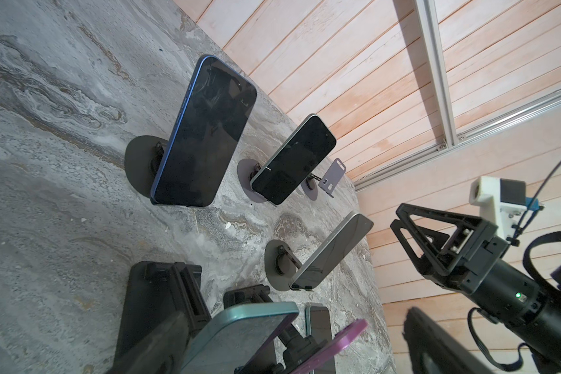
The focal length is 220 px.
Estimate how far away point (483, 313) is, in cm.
23.8
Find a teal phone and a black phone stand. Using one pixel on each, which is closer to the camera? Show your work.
Teal phone: pixel (245, 326), depth ≈ 13.0 cm
Black phone stand: pixel (145, 149), depth ≈ 26.0 cm
Comparison: 13.0 < 26.0
Closer: teal phone
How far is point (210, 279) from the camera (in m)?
0.27
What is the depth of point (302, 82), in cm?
56.2
